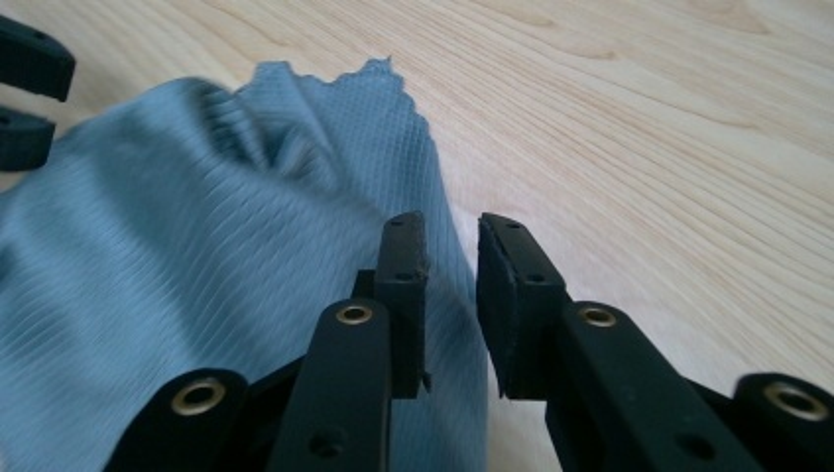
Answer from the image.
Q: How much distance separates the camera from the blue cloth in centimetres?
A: The depth is 13.5 centimetres.
